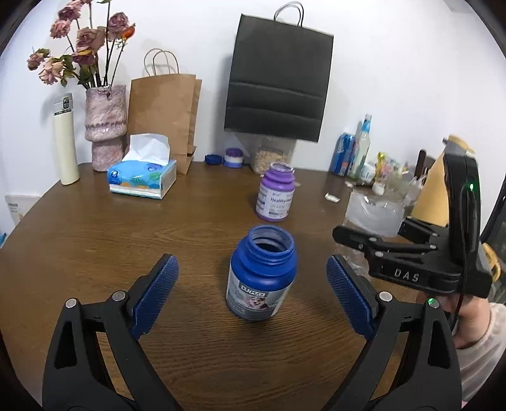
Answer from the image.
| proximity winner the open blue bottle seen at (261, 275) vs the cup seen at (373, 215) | The open blue bottle. |
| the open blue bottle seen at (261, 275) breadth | 6 centimeters. |
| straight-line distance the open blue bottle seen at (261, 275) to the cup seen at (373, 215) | 13 centimeters. |
